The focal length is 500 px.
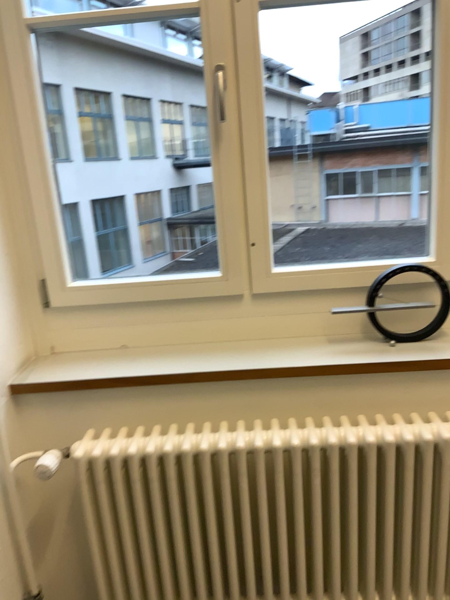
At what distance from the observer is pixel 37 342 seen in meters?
1.56

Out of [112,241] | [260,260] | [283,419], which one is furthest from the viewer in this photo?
[112,241]

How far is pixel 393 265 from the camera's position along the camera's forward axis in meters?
1.47

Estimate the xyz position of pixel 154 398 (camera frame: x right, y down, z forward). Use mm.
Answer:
(-198, 300, 1430)

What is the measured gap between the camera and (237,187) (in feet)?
4.67

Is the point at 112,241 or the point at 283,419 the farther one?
the point at 112,241

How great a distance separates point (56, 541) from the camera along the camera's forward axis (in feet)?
4.92

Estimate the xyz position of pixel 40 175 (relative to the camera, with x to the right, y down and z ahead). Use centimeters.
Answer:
(-53, -34, 143)

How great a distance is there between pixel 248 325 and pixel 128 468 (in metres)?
0.54

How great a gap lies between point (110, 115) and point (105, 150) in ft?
0.88

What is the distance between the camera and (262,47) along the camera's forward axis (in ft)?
4.42

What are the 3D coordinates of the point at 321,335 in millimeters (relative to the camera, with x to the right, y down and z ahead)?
(299, 128, 1541)

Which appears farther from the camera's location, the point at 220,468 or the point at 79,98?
the point at 79,98

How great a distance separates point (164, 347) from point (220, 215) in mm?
439

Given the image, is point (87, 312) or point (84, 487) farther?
point (87, 312)

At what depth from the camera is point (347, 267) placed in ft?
4.89

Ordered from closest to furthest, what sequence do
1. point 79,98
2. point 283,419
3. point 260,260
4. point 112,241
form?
point 283,419, point 260,260, point 79,98, point 112,241

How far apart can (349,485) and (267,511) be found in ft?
0.94

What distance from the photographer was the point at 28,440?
4.67ft

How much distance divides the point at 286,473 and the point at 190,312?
0.55m

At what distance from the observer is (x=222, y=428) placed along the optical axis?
1.35m

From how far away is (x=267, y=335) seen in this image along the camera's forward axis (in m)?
1.55

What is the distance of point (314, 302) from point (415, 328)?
31 centimetres
